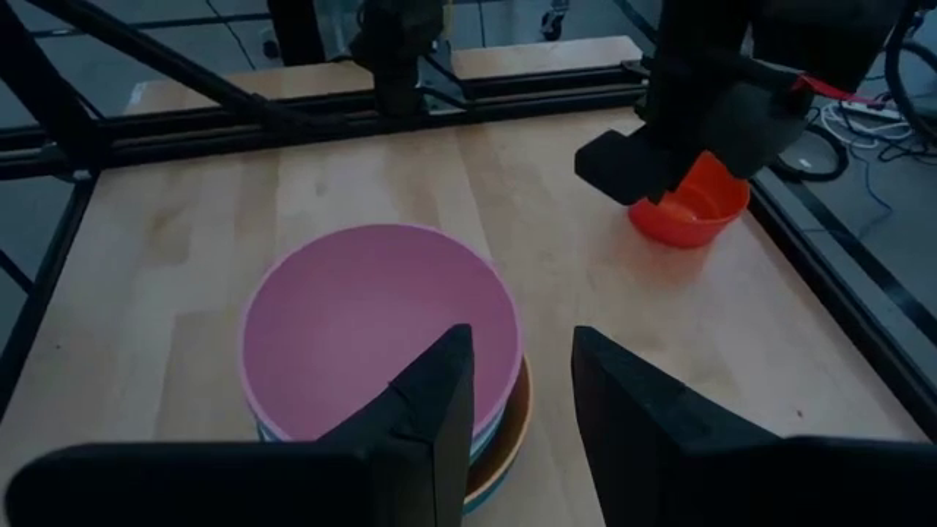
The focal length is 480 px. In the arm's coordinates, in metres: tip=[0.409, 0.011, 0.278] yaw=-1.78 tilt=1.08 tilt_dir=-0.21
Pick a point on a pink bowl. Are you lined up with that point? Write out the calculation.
Pink bowl: pixel (362, 297)
Where the gripper would land if lowered straight down: below the image
Offset right in the image ≈ -0.084 m
Offset up in the image ≈ 0.134 m
Image right, in the arm's axes = (cos(yaw), sin(yaw)) = (cos(-1.78), sin(-1.78)) = (-0.208, -0.978)
Image up, in the arm's axes = (-sin(yaw), cos(yaw)) = (0.978, -0.208)
Move = offset right · image right + offset up · image up = -0.084 · (-0.208, -0.978) + 0.134 · (0.978, -0.208) = (0.149, 0.054) m
New position = tip + move = (0.409, 0.011) + (0.149, 0.054) = (0.558, 0.065) m
Distance to move = √(0.149² + 0.054²) = 0.158 m
Lined up (within 0.02 m)? 0.158 ≥ 0.02, so no
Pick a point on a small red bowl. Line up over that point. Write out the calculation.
Small red bowl: pixel (681, 221)
Where the gripper would land if lowered straight down: below the image
Offset right in the image ≈ 0.196 m
Offset up in the image ≈ 0.286 m
Image right, in the arm's axes = (cos(yaw), sin(yaw)) = (cos(-1.78), sin(-1.78)) = (-0.208, -0.978)
Image up, in the arm's axes = (-sin(yaw), cos(yaw)) = (0.978, -0.208)
Move = offset right · image right + offset up · image up = 0.196 · (-0.208, -0.978) + 0.286 · (0.978, -0.208) = (0.239, -0.251) m
New position = tip + move = (0.409, 0.011) + (0.239, -0.251) = (0.648, -0.240) m
Distance to move = √(0.239² + (-0.251)²) = 0.347 m
Lined up before moving (within 0.02 m)? 0.347 ≥ 0.02, so no
